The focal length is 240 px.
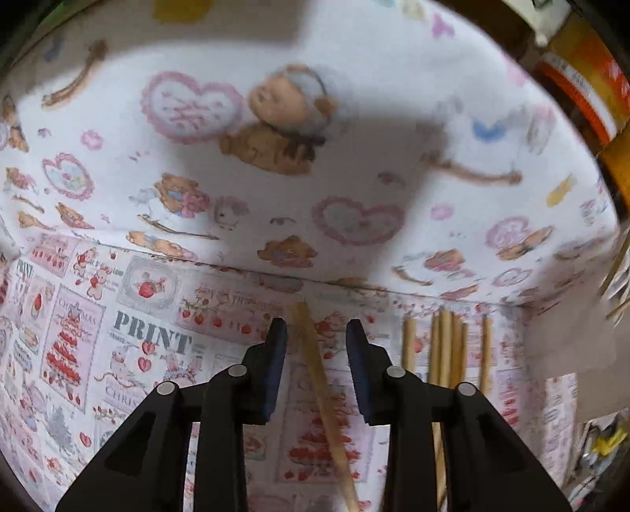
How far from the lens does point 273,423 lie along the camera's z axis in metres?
0.108

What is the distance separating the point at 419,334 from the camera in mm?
151

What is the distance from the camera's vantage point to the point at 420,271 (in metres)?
0.131

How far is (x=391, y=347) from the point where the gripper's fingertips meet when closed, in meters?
0.055

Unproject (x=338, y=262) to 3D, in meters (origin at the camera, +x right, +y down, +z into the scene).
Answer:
(0.013, 0.000, 0.126)

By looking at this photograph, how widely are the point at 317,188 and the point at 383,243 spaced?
0.045 m

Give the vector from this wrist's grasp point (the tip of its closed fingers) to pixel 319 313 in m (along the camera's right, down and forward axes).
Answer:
(0.004, -0.004, 0.012)

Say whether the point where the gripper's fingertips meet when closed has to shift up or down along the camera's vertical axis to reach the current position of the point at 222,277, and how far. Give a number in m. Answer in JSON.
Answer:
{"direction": "up", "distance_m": 0.026}

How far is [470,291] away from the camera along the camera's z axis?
0.154 metres

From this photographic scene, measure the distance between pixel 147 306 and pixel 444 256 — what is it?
170 millimetres

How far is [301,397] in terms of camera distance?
0.118m

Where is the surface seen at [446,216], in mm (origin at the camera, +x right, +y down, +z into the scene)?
(53, -18, 84)

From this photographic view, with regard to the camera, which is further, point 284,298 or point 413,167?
point 284,298

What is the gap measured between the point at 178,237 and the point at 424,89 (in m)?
0.122

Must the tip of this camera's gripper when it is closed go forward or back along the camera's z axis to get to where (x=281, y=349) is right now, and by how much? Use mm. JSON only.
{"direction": "back", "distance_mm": 36}

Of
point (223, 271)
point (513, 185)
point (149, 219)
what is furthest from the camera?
point (223, 271)

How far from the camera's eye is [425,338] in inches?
5.95

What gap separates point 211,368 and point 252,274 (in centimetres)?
6.1

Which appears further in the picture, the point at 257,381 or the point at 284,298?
the point at 284,298

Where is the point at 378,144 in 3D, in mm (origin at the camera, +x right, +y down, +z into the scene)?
(18, -33, 60)

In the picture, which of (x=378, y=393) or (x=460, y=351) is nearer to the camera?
(x=378, y=393)

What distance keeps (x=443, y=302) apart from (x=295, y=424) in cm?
13.7

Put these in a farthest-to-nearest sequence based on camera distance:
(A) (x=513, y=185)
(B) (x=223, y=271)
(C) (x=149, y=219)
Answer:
(B) (x=223, y=271)
(C) (x=149, y=219)
(A) (x=513, y=185)

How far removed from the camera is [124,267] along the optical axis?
123 mm

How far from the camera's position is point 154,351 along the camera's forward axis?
0.109 meters

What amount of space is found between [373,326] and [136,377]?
0.487 feet

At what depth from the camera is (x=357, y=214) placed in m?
0.090
